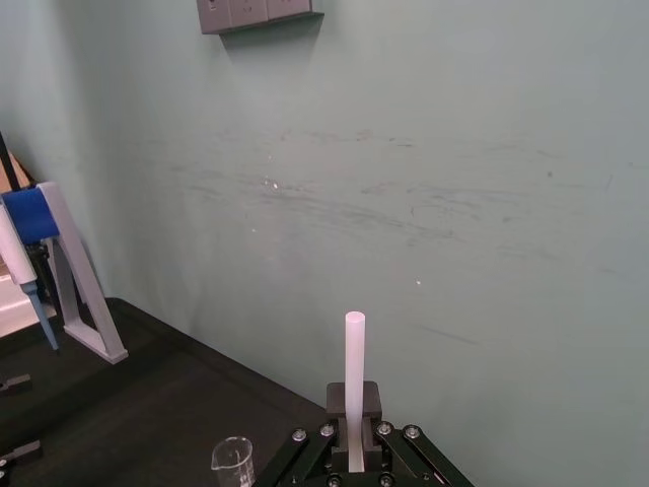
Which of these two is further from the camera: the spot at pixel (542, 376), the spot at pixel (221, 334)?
spot at pixel (221, 334)
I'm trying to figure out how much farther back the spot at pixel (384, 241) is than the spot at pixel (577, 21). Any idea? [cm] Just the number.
25.6
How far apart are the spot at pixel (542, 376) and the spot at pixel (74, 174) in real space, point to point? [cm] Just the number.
151.8
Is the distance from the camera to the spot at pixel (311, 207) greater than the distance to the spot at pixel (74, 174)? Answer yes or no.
No
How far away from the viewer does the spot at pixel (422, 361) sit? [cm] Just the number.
74.1
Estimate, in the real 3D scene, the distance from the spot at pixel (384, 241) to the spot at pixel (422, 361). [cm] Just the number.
23.8
